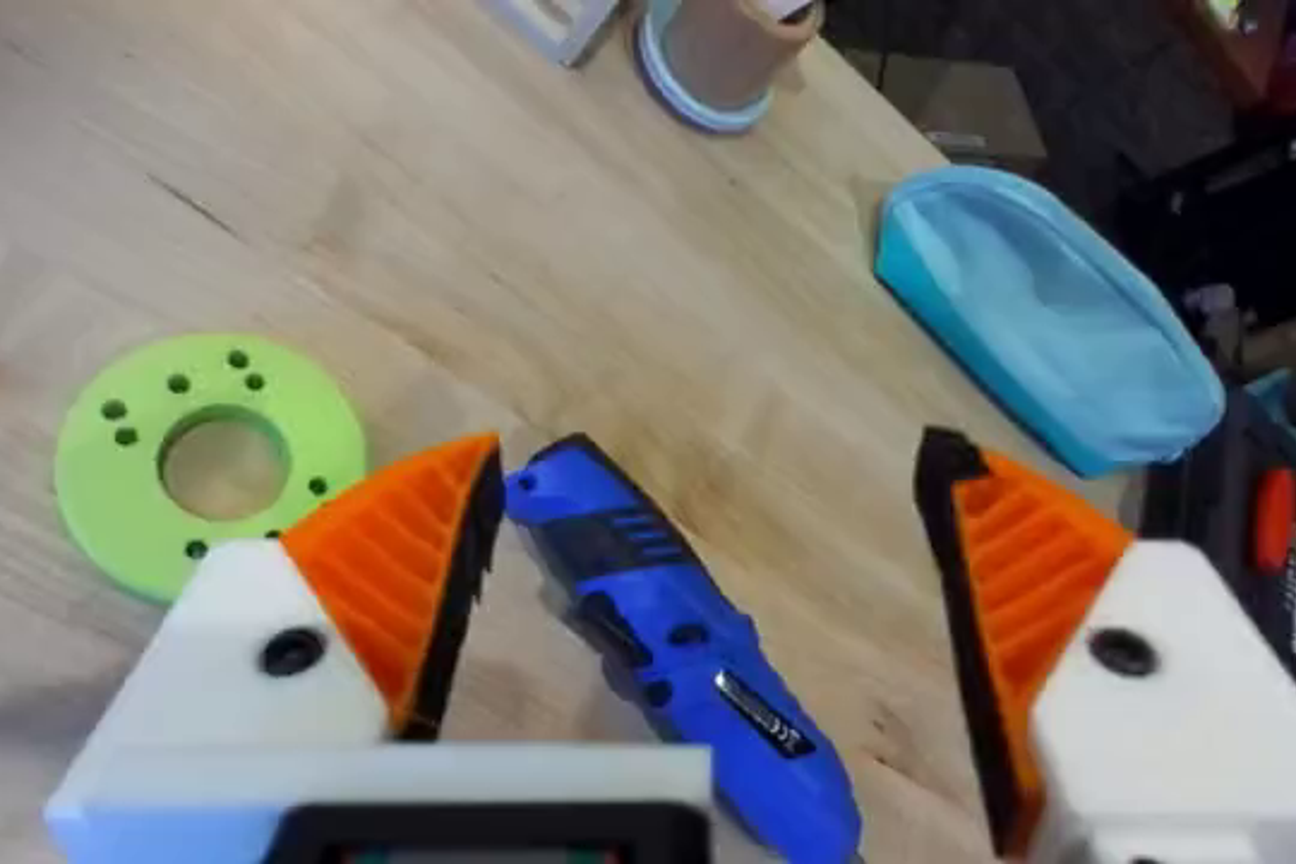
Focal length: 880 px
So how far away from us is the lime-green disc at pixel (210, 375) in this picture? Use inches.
11.0
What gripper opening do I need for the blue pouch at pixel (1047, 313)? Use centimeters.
9.8
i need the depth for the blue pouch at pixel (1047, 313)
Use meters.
0.479
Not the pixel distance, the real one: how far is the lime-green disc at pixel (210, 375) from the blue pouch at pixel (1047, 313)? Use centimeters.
40.4
